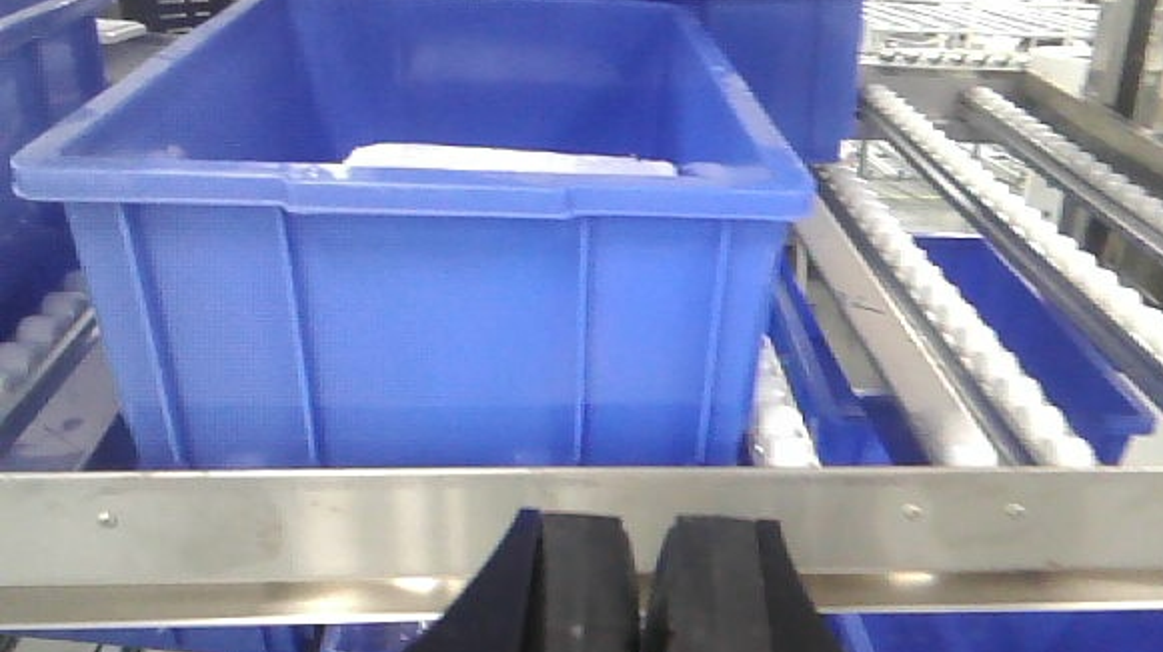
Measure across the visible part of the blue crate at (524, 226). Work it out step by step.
Real span ≈ 32.3 cm
Edges: (71, 226), (789, 226)
Span in pixels = 789 − 71 = 718 px
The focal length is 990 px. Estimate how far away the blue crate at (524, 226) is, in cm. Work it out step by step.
Depth = focal length × real span ÷ span in pixels = 990 × 32.3 ÷ 718 = 44.5 cm
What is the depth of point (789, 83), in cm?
90.9
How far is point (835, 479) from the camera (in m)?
0.519
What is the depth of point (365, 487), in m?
0.453
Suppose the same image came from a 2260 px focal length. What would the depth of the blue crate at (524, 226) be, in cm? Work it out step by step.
Depth = focal length × real span ÷ span in pixels = 2260 × 32.3 ÷ 718 = 101.7 cm
